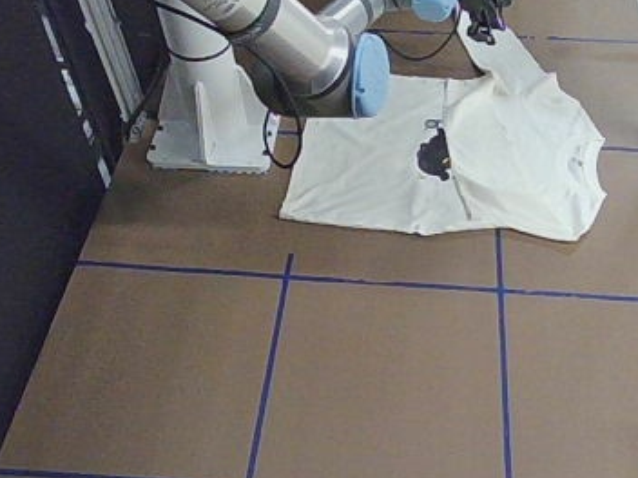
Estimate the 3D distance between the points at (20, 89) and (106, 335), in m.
0.43
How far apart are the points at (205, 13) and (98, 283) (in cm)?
66.0
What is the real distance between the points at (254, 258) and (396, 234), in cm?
27.8
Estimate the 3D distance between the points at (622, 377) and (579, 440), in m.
0.15
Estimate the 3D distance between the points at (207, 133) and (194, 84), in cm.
10.5
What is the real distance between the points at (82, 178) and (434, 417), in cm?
86.5
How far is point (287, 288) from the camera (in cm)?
123.8
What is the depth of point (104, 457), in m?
1.05
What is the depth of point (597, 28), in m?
1.72
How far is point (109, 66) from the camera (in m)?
1.32
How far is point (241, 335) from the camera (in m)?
1.18
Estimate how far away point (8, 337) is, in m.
1.13
